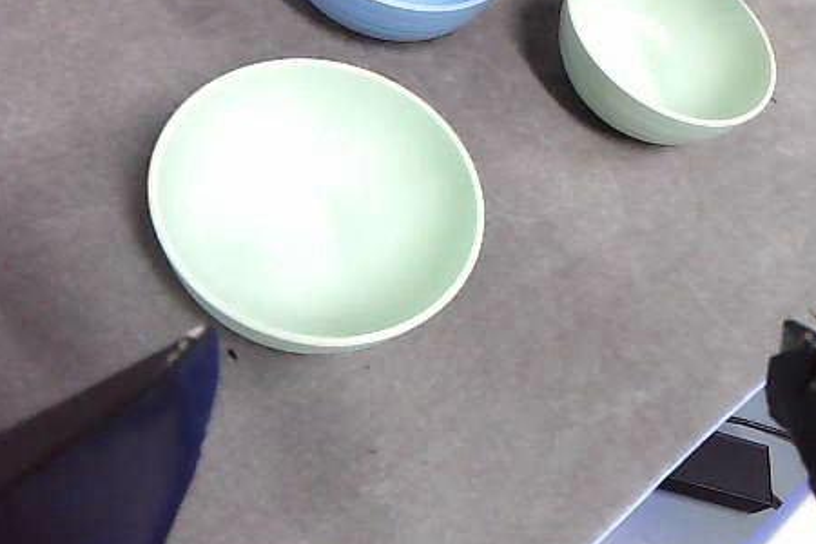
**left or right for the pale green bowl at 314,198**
left

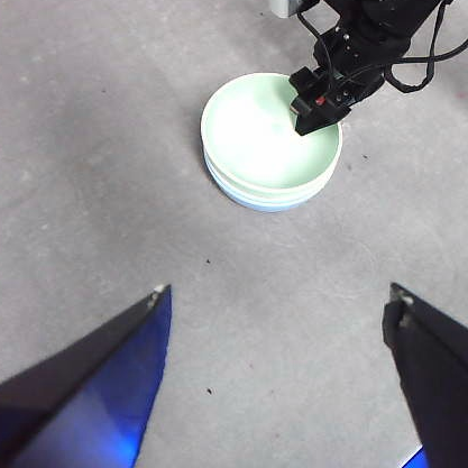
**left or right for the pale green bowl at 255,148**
left

